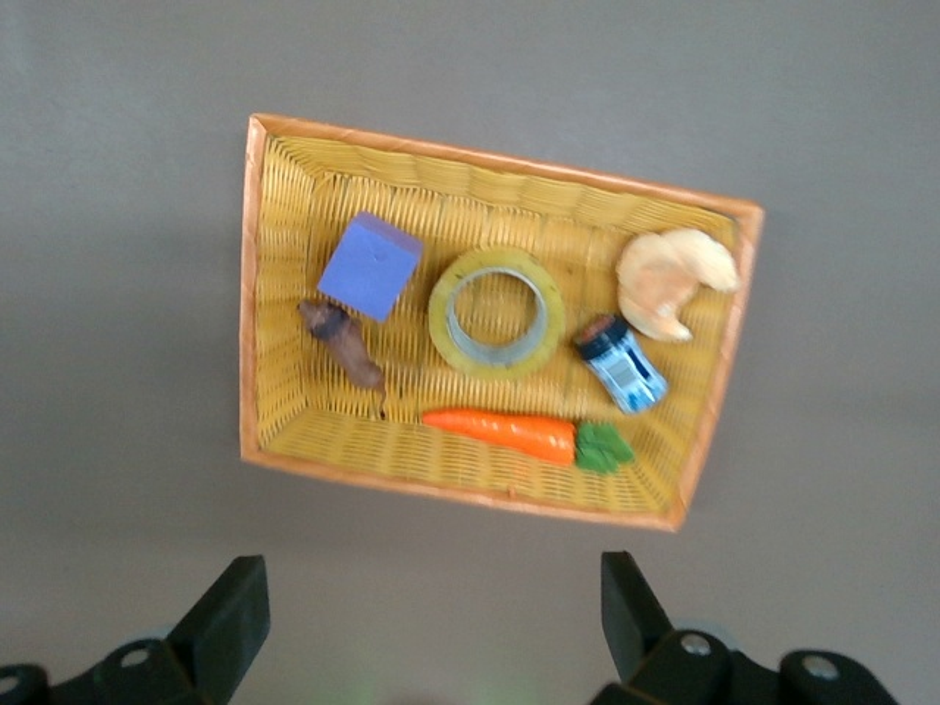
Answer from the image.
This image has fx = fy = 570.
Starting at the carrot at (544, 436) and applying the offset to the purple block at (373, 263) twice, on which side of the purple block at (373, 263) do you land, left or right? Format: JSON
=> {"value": "left"}
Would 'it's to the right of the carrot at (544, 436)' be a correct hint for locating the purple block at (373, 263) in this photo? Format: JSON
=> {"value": "no"}
